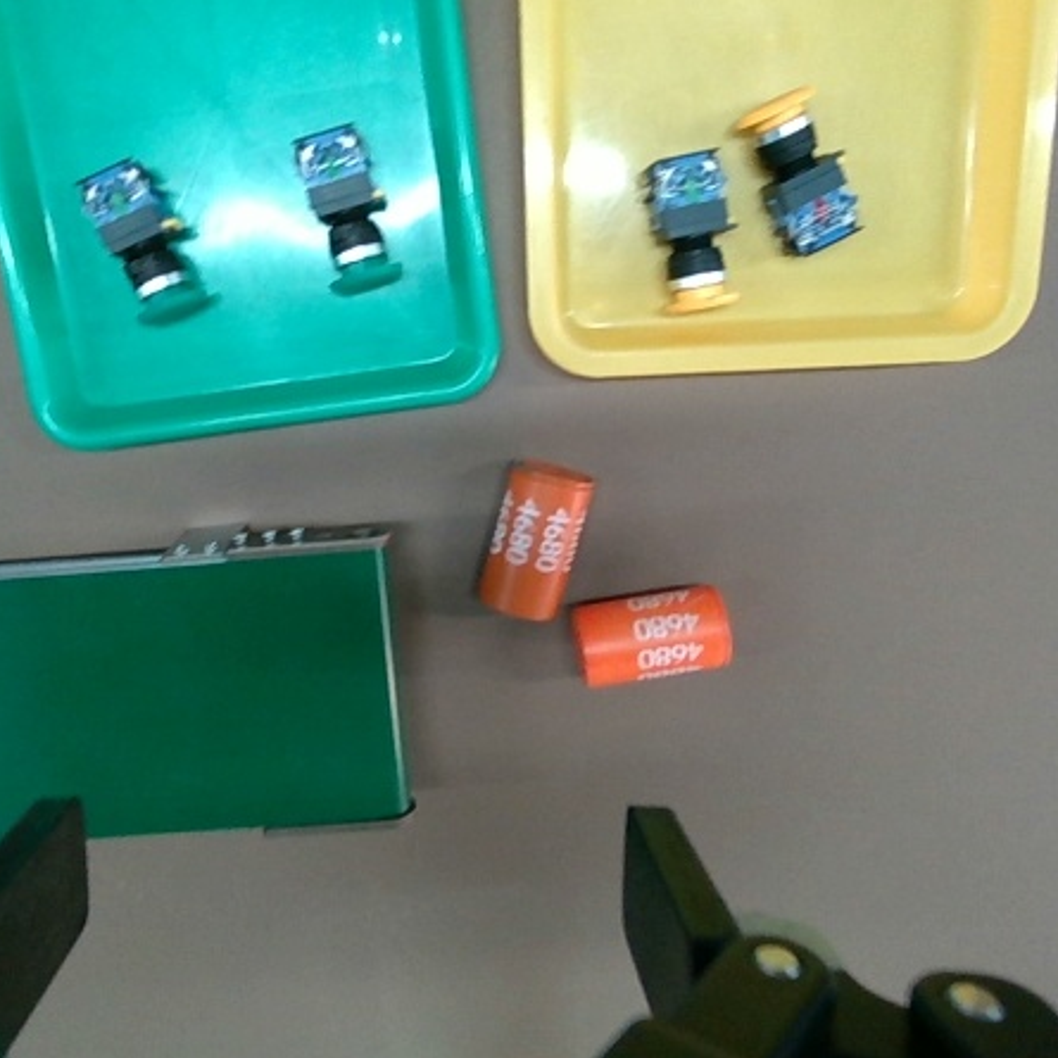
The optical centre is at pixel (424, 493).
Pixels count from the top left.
Query: x, y, z in meters of the orange cylinder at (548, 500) relative to the camera (x right, y down, z forward)?
Result: (0.066, 0.004, 0.495)
